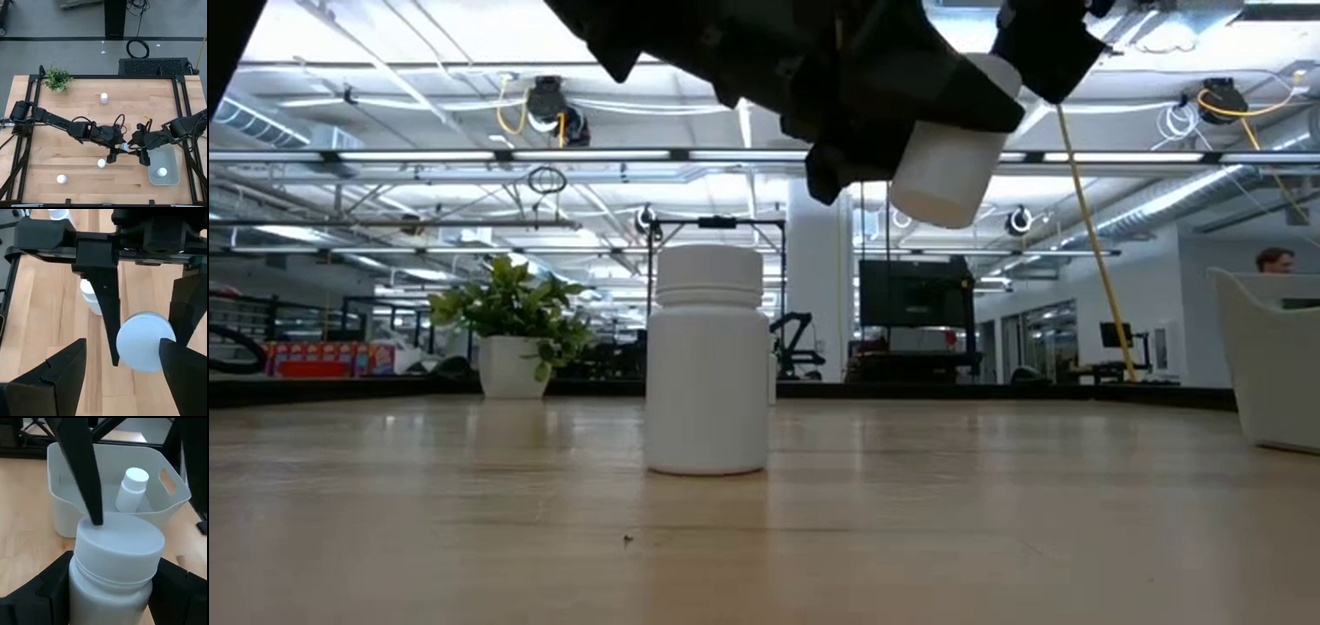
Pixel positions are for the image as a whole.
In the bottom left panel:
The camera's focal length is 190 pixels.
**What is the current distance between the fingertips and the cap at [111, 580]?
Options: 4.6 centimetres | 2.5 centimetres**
4.6 centimetres

